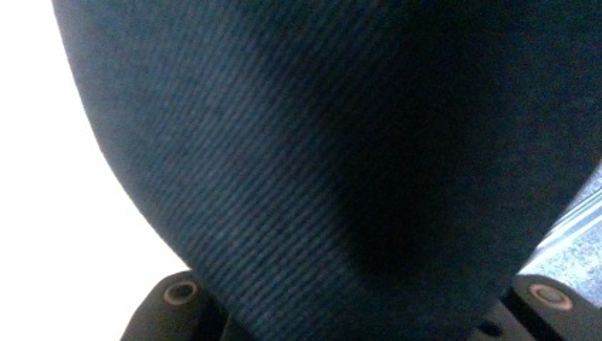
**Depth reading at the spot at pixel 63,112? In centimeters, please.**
approx. 17.7 centimetres

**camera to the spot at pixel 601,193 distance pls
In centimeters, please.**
approx. 84.9 centimetres

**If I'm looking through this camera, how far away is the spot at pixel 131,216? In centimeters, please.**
approx. 19.7 centimetres

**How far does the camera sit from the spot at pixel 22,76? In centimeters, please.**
approx. 17.1 centimetres

